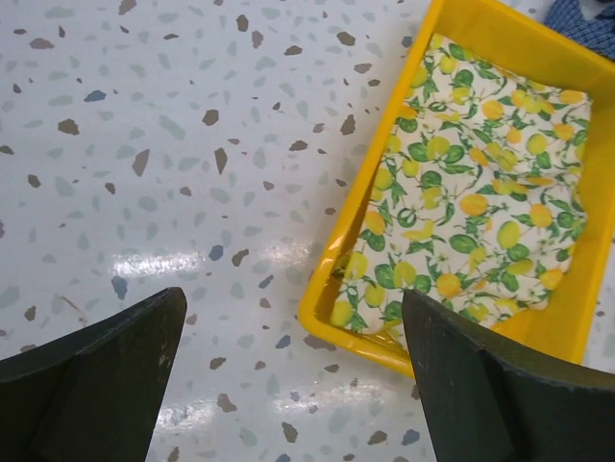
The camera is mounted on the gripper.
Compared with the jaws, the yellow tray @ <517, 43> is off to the right.
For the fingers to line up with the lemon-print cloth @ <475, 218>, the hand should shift 155 millimeters to the right.
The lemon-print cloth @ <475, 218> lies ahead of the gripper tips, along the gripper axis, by 153 millimeters.
